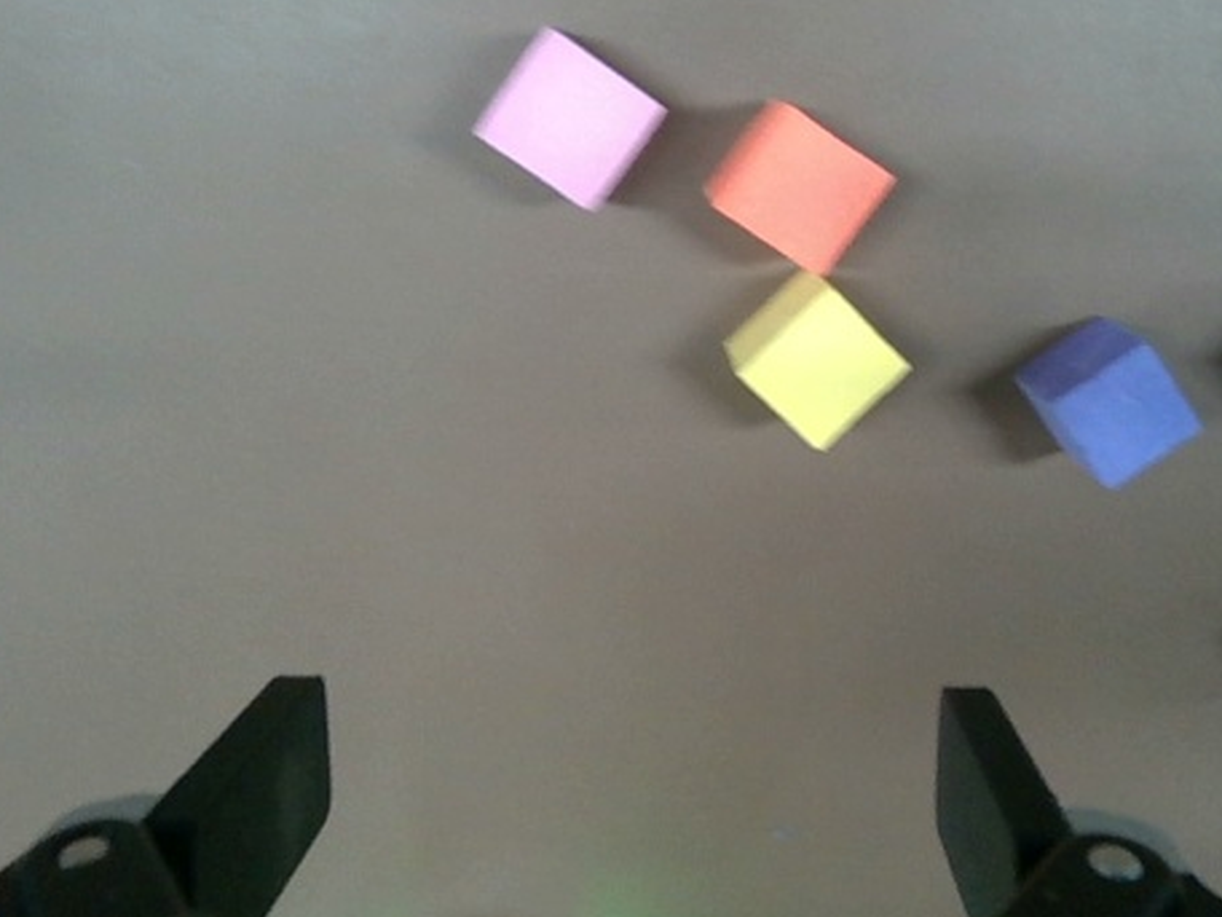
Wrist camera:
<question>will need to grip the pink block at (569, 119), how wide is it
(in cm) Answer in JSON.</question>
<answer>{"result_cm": 6.6}</answer>
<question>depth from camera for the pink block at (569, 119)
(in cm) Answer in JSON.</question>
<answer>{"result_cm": 47.6}</answer>
